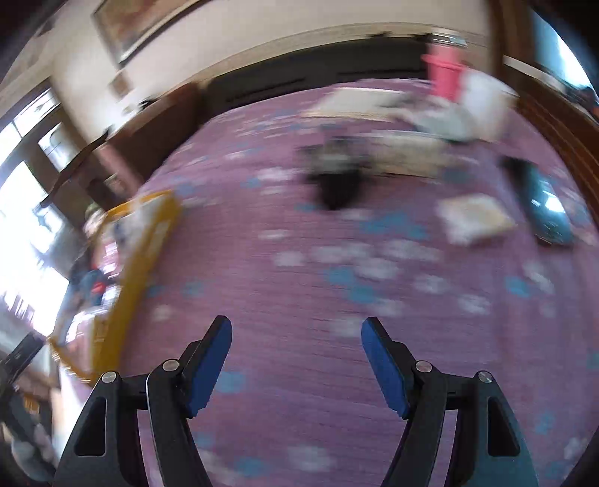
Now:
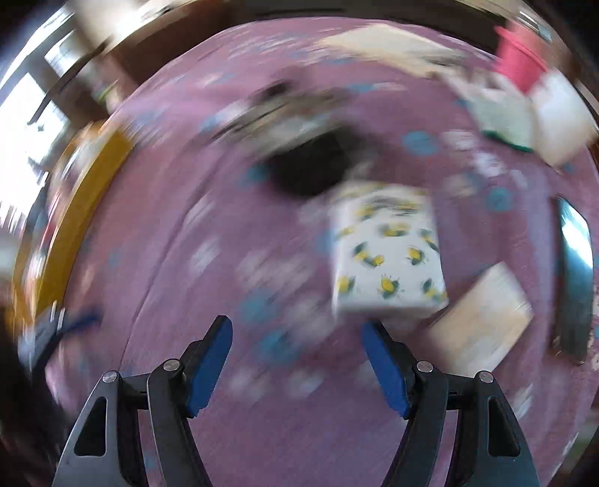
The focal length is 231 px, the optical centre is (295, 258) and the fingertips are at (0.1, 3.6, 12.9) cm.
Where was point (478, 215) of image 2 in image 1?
[447, 189]
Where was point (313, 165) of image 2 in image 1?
[350, 181]
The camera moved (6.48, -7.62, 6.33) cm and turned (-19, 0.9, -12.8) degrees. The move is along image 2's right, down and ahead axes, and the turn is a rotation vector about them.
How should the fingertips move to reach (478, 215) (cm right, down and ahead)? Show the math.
In image 1: (447, 189)
Lens distortion: large, but it mostly cancels out here
Without the rotation = (447, 189) rotated by (19, -0.9, 12.8) degrees = (485, 138)
Disparity in y = 138 - 215 = -77 px
Pixels from centre = 138 - 258 = -120 px
Depth = (focal length × move down - pixels from centre × move ahead) / disparity = (231 × (-7.62) - (-120) × 6.33) / (-77) = (-1760.22 - (-759.6)) / (-77) = -1000.62 / (-77) = 13.0 cm
Right of the camera ≈ 13.6 cm
Down from the camera ≈ -3.2 cm
Offset = (right, down, depth) - fingertips = (13.6, -3.2, 13.0) - (0.1, 3.6, 12.9) = (13.5, -6.8, 0.1) cm
Is that point where the fingertips would close? no
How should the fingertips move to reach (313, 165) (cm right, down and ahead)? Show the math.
In image 1: (350, 181)
Lens distortion: too large to triangulate
Depth by eye ≈ 12.1 cm
Right of the camera ≈ 1.0 cm
Down from the camera ≈ -5.2 cm
Offset = (right, down, depth) - fingertips = (1.0, -5.2, 12.1) - (0.1, 3.6, 12.9) = (0.9, -8.8, -0.8) cm
Is that point where the fingertips would close? no
